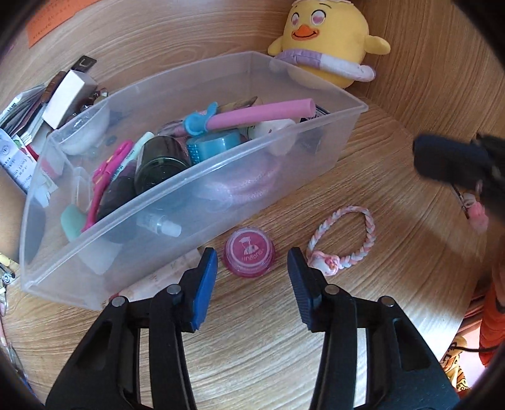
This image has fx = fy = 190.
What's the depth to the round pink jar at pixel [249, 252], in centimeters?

Estimated at 12.0 cm.

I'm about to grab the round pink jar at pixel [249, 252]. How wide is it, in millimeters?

The round pink jar at pixel [249, 252]: about 34 mm.

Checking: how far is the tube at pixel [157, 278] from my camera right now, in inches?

I'd say 4.3 in.

